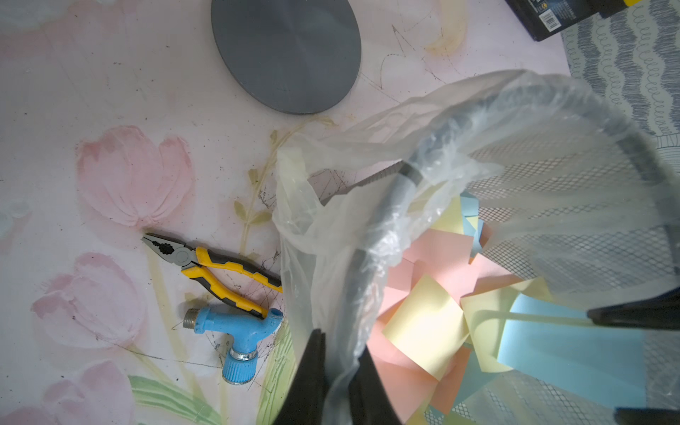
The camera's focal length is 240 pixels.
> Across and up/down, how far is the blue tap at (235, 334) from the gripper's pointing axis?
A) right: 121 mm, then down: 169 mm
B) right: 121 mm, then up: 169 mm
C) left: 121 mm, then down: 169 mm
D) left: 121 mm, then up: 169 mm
C) left: 121 mm, then down: 169 mm
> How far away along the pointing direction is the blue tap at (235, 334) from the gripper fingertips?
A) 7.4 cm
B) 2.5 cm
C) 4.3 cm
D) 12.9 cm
D) 12.9 cm
